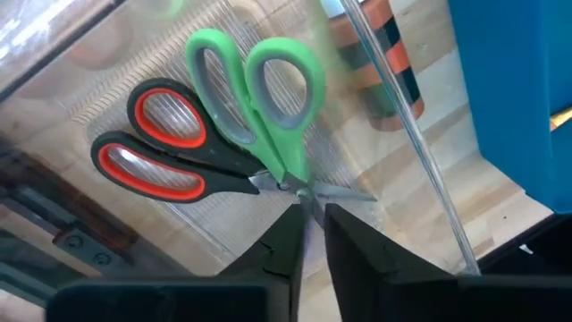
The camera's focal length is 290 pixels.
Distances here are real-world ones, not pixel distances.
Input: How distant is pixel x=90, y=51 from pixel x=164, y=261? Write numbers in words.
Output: One hundred fifty-three millimetres
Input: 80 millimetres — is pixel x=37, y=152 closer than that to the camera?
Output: No
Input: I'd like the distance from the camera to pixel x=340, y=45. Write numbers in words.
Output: One hundred sixty millimetres
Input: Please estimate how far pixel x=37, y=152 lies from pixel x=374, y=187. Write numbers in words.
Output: Two hundred thirty-two millimetres
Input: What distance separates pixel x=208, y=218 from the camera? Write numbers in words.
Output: Two hundred sixteen millimetres
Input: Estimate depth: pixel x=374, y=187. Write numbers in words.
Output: Two hundred thirty-seven millimetres
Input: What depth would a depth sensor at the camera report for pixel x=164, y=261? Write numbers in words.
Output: Two hundred twenty-three millimetres
